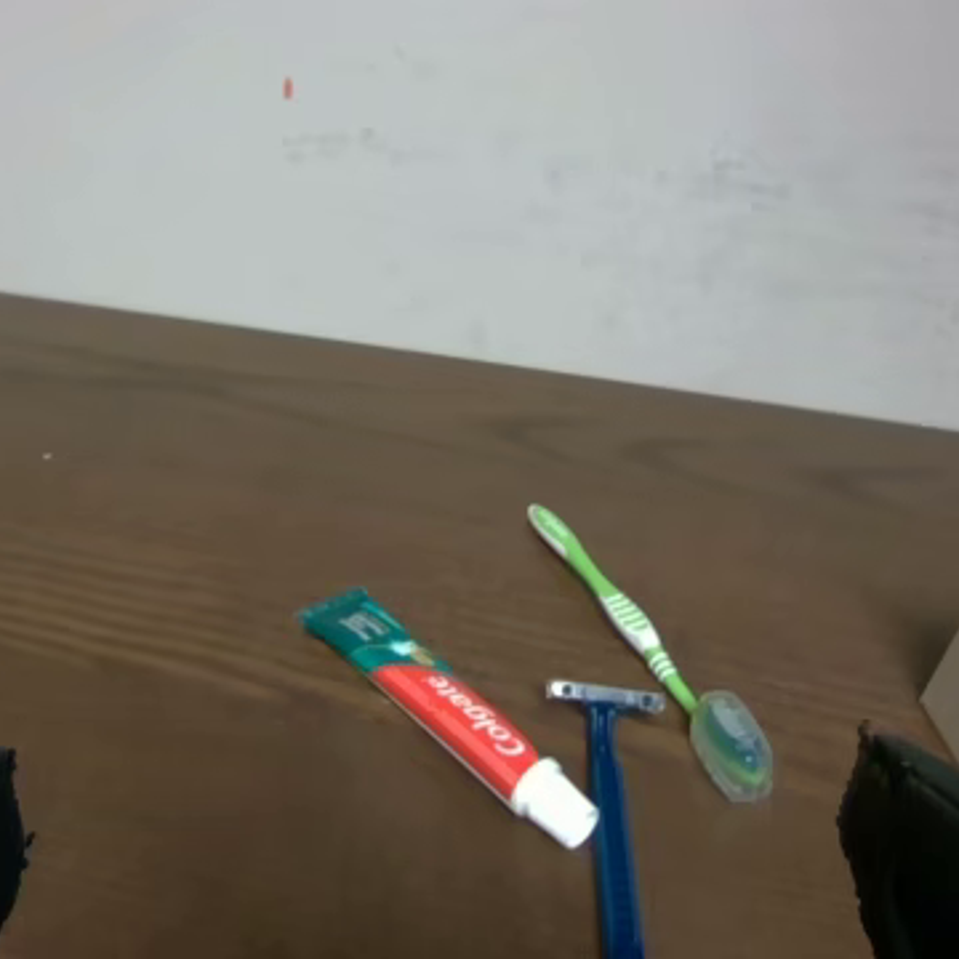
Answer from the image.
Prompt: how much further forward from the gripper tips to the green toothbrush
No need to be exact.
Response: 167 mm

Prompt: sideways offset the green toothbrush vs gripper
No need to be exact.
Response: Right 110 mm

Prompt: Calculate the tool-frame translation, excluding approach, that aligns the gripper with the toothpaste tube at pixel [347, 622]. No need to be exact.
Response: Left 29 mm / down 135 mm

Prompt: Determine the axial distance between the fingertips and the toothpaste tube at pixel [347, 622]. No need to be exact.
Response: 222 mm

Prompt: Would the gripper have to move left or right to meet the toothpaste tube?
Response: Left

